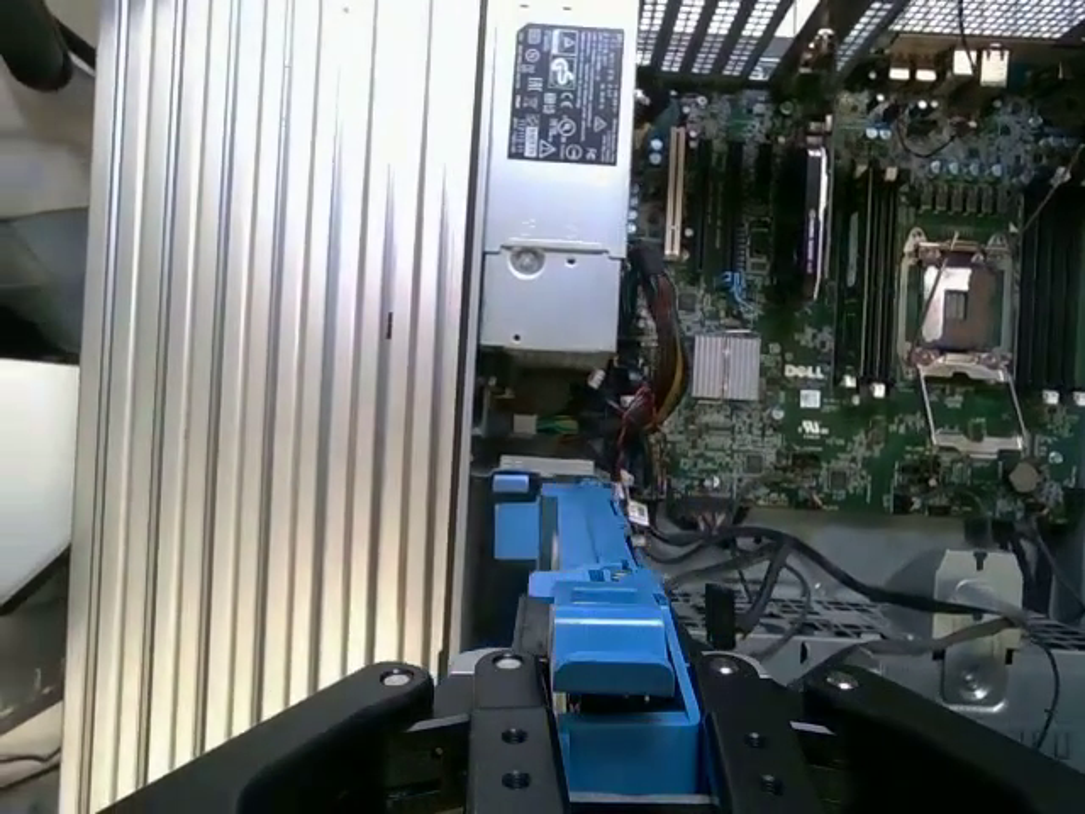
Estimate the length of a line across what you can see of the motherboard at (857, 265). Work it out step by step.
Actual size: about 28.5 cm
Endpoints: (857, 94), (857, 511)
Apparent size = 511 - 94 = 417 px
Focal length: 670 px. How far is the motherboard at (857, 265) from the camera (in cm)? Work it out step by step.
Distance = focal length * actual size / apparent size = 670 * 28.5 / 417 = 45.8 cm
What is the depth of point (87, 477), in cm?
48.3
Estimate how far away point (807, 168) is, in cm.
38.1
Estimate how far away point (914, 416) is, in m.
0.449
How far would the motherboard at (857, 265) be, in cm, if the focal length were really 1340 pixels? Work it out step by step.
Distance = focal length * actual size / apparent size = 1340 * 28.5 / 417 = 91.6 cm
